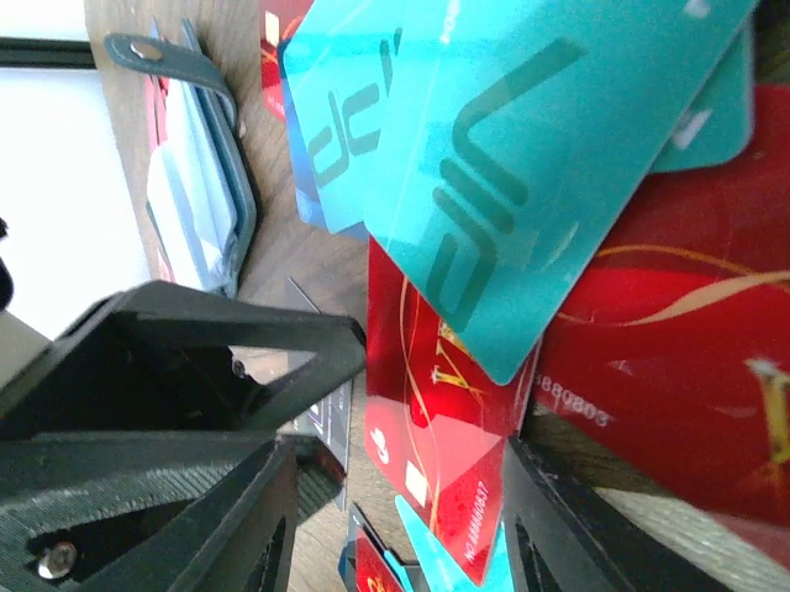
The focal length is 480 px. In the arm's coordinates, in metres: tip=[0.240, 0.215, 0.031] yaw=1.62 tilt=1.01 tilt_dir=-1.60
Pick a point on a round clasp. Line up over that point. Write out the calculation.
Round clasp: at (146, 51)
Spot straight below the gripper: (473, 438)
Error right in the picture ≈ -0.133 m
Error up in the picture ≈ 0.086 m
Picture right, in the arm's axes = (cos(yaw), sin(yaw)) = (cos(1.62), sin(1.62)) = (-0.049, 0.999)
Picture up, in the arm's axes = (-sin(yaw), cos(yaw)) = (-0.999, -0.049)
Move = error right × picture right + error up × picture up = -0.133 × (-0.049, 0.999) + 0.086 × (-0.999, -0.049) = (-0.079, -0.137) m
Goal = tip + move = (0.240, 0.215) + (-0.079, -0.137) = (0.161, 0.078) m
Length of the move = √((-0.079)² + (-0.137)²) = 0.158 m
Already lined up (within 0.02 m)? 0.158 ≥ 0.02, so no
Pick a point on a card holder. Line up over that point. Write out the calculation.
Card holder: at (204, 173)
Spot straight below the gripper: (473, 438)
Error right in the picture ≈ -0.171 m
Error up in the picture ≈ 0.040 m
Picture right, in the arm's axes = (cos(yaw), sin(yaw)) = (cos(1.62), sin(1.62)) = (-0.049, 0.999)
Picture up, in the arm's axes = (-sin(yaw), cos(yaw)) = (-0.999, -0.049)
Move = error right × picture right + error up × picture up = -0.171 × (-0.049, 0.999) + 0.040 × (-0.999, -0.049) = (-0.032, -0.173) m
Goal = tip + move = (0.240, 0.215) + (-0.032, -0.173) = (0.208, 0.042) m
Length of the move = √((-0.032)² + (-0.173)²) = 0.176 m
Already lined up (within 0.02 m)? 0.176 ≥ 0.02, so no
